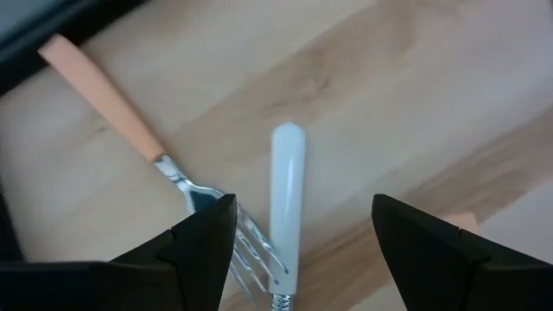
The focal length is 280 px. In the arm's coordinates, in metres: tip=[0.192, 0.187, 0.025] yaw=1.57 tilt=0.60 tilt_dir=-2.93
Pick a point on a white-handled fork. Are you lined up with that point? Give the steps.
White-handled fork: at (287, 203)
Where the gripper would land if lowered straight down: (309, 211)
Error right in the picture: about -0.011 m
Error up in the picture: about 0.004 m
Picture right, in the arm's axes = (cos(yaw), sin(yaw)) = (cos(1.57), sin(1.57)) = (0.001, 1.000)
Picture up, in the arm's axes = (-sin(yaw), cos(yaw)) = (-1.000, 0.001)
Move = error right * picture right + error up * picture up = -0.011 * (0.001, 1.000) + 0.004 * (-1.000, 0.001) = (-0.004, -0.011) m
New position = tip + move = (0.192, 0.187) + (-0.004, -0.011) = (0.188, 0.176) m
Distance to move = sqrt((-0.004)^2 + (-0.011)^2) = 0.012 m
Lined up (within 0.02 m)? 0.012 < 0.02, so yes
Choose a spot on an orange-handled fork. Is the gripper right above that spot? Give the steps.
Orange-handled fork: at (103, 86)
Where the gripper would land if lowered straight down: (309, 211)
Error right in the picture: about -0.124 m
Error up in the picture: about 0.076 m
Picture right, in the arm's axes = (cos(yaw), sin(yaw)) = (cos(1.57), sin(1.57)) = (0.001, 1.000)
Picture up, in the arm's axes = (-sin(yaw), cos(yaw)) = (-1.000, 0.001)
Move = error right * picture right + error up * picture up = -0.124 * (0.001, 1.000) + 0.076 * (-1.000, 0.001) = (-0.076, -0.124) m
New position = tip + move = (0.192, 0.187) + (-0.076, -0.124) = (0.116, 0.063) m
Distance to move = sqrt((-0.076)^2 + (-0.124)^2) = 0.145 m
Lined up (within 0.02 m)? 0.145 >= 0.02, so no
